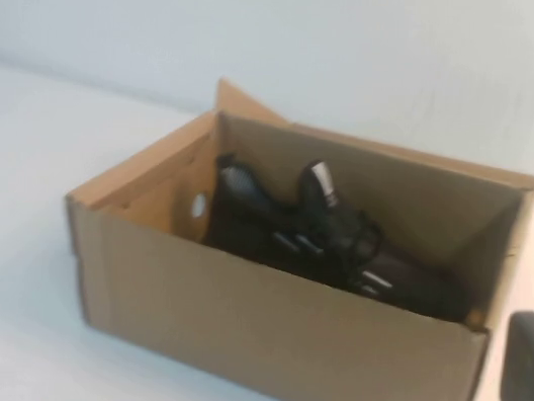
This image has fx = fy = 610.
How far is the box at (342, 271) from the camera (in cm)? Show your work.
Physical size ≈ 30.8 cm
Edges: (80, 186), (496, 322)
Size in the image = √((496 - 80)² + (322 - 186)²) = 438 px
Depth = focal length · physical size / size in the image = 610 · 30.8 / 438 = 42.9 cm
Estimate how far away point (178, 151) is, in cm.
53.5
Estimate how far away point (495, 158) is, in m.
0.732
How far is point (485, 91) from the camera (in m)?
0.696
